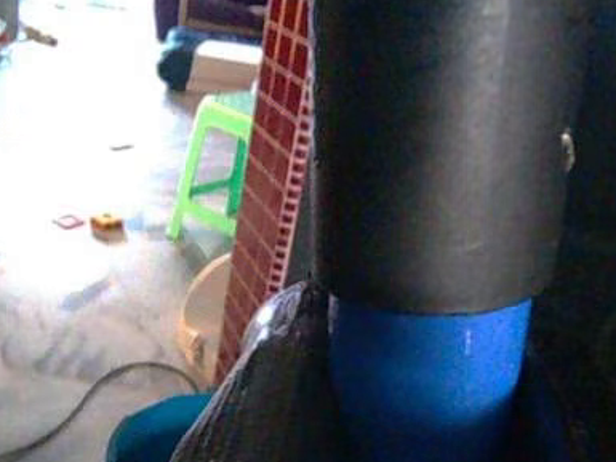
<question>How far is pixel (540, 215) from me, looking through this camera?</question>
<answer>5.9cm</answer>
<question>How far is pixel (189, 325) from me, looking through this camera?</question>
<answer>133.6cm</answer>
<question>How far is pixel (298, 205) from me, looking through this camera?</question>
<answer>87.5cm</answer>
<question>How far is pixel (239, 422) from me, looking through this camera?</question>
<answer>6.0cm</answer>
<question>How far is pixel (176, 370) from me, looking through this camera?</question>
<answer>130.0cm</answer>
<question>How far is pixel (272, 47) from me, looking through this camera?</question>
<answer>89.1cm</answer>
<question>quick q: pixel (468, 419) under 8.8cm from the cam? Write 1 for yes and 0 for no.</question>
<answer>1</answer>
